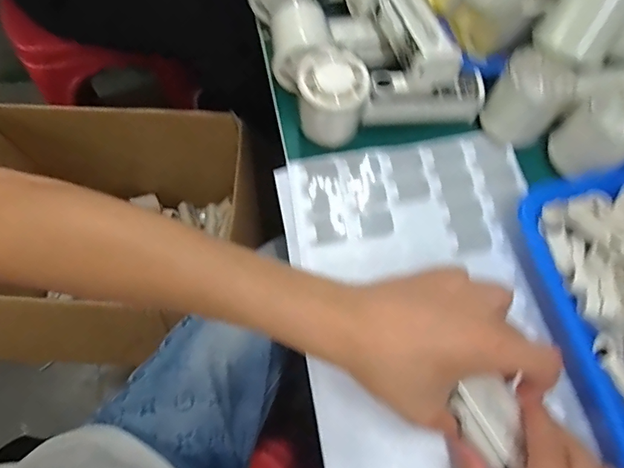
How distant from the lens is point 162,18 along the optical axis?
84.3 centimetres

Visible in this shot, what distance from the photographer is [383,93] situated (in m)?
0.36

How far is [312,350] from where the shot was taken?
248mm

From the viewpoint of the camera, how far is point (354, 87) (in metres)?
0.34

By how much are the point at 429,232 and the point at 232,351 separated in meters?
0.28

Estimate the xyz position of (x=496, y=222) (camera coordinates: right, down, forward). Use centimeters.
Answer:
(14.9, -0.9, 35.3)

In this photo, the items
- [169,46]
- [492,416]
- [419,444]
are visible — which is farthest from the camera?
[169,46]

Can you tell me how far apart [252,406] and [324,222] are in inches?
10.97

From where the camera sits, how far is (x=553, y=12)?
0.34 meters

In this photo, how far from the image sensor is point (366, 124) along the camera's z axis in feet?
1.26

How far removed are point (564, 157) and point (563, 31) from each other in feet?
0.32

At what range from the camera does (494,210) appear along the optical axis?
1.171 feet

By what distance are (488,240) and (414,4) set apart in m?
0.20

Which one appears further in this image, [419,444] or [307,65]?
[307,65]

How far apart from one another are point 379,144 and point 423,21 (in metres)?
0.10

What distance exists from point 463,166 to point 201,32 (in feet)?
2.40

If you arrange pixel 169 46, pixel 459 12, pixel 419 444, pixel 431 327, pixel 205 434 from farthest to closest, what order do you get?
pixel 169 46 > pixel 205 434 > pixel 459 12 > pixel 419 444 > pixel 431 327

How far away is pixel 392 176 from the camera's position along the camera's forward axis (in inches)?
14.81

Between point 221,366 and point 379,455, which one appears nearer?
point 379,455

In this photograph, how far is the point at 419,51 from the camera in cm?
33.5

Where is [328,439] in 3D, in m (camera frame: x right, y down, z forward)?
(0.012, 0.143, 0.303)

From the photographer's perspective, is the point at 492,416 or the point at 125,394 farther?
the point at 125,394

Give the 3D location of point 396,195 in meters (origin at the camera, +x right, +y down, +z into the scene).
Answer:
(0.071, -0.032, 0.368)
